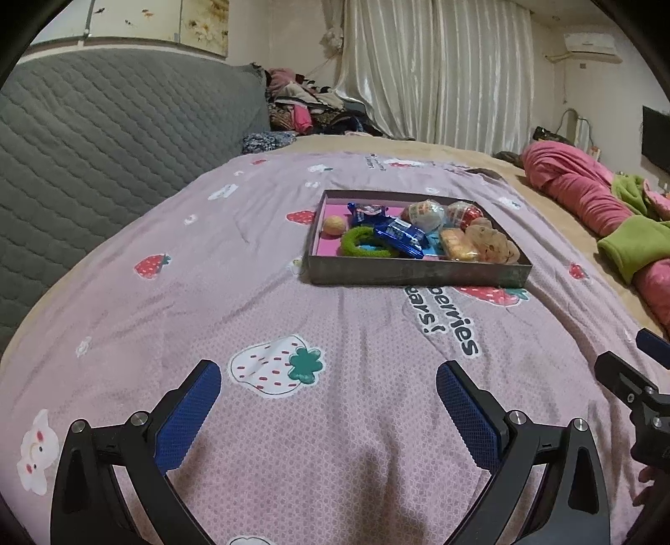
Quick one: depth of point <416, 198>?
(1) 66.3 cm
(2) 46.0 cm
2
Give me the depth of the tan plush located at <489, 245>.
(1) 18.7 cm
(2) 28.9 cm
2
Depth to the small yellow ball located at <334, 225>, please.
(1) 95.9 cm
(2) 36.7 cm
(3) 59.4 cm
2
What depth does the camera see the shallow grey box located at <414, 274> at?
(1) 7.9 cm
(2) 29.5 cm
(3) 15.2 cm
2
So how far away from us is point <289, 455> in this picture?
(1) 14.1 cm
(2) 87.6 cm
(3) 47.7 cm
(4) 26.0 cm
1
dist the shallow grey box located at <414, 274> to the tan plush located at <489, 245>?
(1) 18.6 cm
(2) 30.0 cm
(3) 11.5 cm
3
